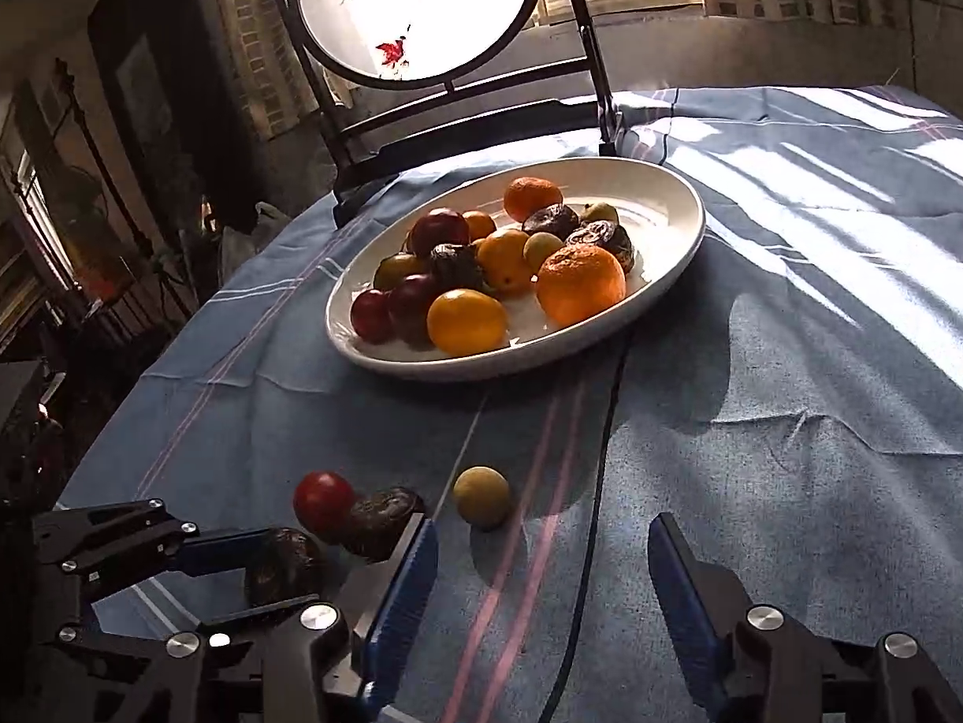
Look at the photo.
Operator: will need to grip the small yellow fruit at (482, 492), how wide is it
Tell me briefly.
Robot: Close to 1.0 inches.
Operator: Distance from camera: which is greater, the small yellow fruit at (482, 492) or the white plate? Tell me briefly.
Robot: Farther: the white plate
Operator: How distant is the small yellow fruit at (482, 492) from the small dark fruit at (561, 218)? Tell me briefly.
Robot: 8.1 inches or so.
